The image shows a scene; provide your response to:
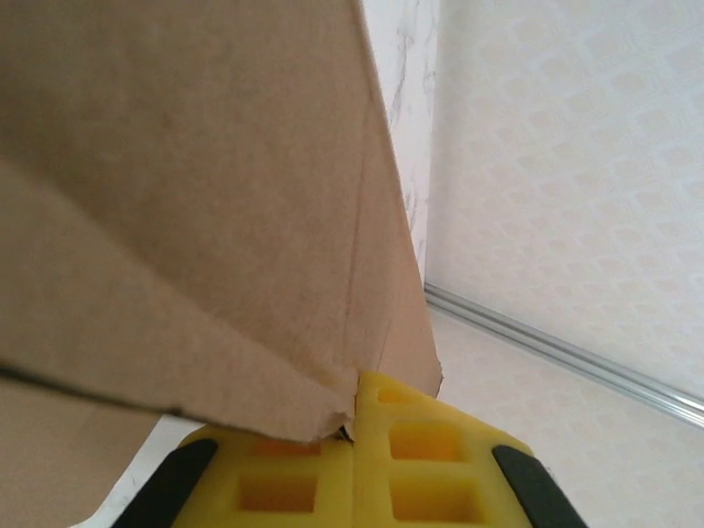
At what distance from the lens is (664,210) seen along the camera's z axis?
0.491 metres

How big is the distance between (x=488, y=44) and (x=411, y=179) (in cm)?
17.6

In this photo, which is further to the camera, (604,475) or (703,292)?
(604,475)

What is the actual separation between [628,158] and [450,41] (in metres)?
0.238

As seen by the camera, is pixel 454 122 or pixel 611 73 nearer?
pixel 611 73

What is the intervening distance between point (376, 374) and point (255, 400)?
3.7cm

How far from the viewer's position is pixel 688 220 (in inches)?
19.07

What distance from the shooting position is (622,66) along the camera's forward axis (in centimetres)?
41.1

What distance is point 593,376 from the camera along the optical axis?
0.754 meters

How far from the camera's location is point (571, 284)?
0.664m

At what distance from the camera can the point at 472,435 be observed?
0.066 metres

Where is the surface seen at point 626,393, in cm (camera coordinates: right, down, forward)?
(47.8, 22.7, 73.8)

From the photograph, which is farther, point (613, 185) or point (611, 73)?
point (613, 185)

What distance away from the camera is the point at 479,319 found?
84.0 centimetres

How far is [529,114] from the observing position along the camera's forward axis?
50.0 cm

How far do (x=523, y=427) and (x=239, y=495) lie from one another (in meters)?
0.777

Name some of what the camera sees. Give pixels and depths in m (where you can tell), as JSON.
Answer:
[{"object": "box", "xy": [198, 165]}, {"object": "worktop", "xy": [402, 110], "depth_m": 0.454}]

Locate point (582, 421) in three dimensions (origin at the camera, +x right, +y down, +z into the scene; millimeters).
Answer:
(392, 270, 722)
